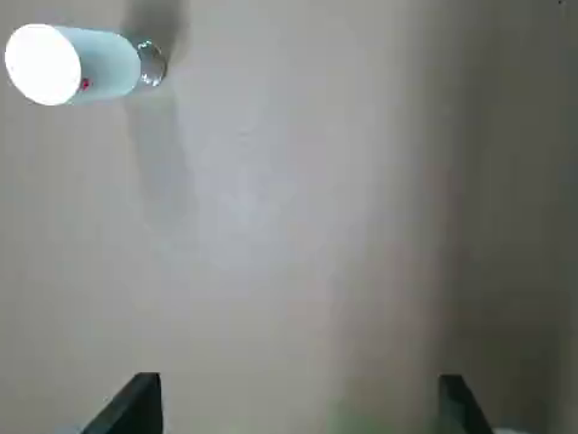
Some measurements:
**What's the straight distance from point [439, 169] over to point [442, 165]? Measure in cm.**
0.6 cm or so.

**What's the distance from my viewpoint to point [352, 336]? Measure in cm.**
Approximately 62.0 cm.

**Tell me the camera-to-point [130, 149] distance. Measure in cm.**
I'd say 57.6 cm.

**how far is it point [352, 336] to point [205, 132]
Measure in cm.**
Roughly 32.0 cm.

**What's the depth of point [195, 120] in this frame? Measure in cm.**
Maybe 55.6 cm.

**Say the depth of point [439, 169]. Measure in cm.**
About 53.9 cm from the camera.

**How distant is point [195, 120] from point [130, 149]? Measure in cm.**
Around 8.9 cm, point to point.

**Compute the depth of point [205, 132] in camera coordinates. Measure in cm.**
55.9 cm, roughly.

